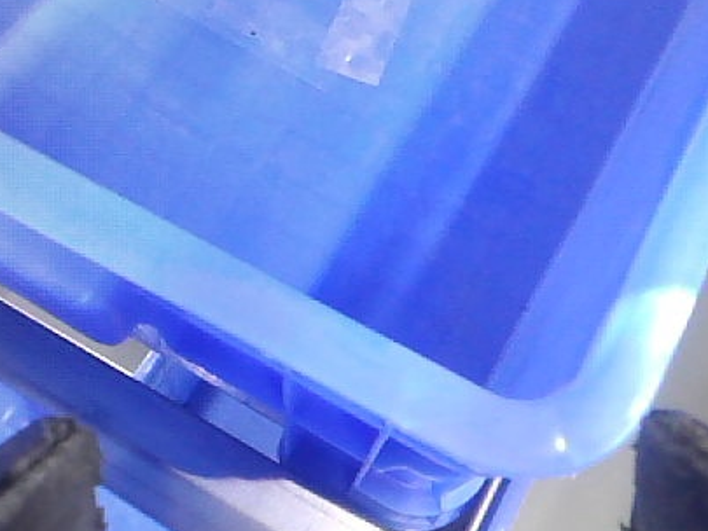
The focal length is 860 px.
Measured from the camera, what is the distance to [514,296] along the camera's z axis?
0.363 m

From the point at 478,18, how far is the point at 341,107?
8.5cm

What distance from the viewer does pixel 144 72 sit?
1.308 ft

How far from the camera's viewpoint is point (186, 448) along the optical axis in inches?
12.73

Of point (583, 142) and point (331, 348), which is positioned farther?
point (583, 142)

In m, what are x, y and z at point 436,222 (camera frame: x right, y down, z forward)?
(0.036, -0.019, 0.376)

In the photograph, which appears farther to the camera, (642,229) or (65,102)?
(65,102)

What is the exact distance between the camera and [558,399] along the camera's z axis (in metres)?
0.177

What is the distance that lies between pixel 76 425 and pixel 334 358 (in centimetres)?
7.4

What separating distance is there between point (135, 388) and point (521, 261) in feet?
0.552

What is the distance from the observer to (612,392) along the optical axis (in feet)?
0.585

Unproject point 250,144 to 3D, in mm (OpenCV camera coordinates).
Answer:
(-46, -55, 388)

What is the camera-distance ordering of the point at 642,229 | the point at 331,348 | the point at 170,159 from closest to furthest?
the point at 331,348
the point at 642,229
the point at 170,159

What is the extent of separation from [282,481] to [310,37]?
212mm

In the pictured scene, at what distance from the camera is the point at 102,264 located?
182mm

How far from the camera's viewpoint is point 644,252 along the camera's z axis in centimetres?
19.1

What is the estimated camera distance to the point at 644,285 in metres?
0.188

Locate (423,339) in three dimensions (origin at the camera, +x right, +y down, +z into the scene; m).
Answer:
(0.029, 0.031, 0.353)

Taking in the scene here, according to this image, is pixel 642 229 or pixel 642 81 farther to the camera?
pixel 642 81

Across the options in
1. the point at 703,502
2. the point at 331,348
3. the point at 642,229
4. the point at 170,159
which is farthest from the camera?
the point at 170,159

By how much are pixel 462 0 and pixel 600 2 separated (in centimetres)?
6.8

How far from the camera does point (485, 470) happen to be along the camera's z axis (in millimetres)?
173

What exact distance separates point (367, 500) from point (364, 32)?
22.6 cm
